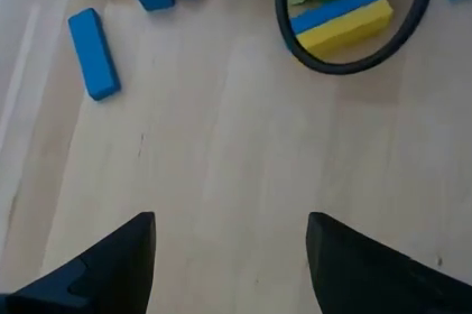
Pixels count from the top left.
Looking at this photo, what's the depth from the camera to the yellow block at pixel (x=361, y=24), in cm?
27.7 centimetres.
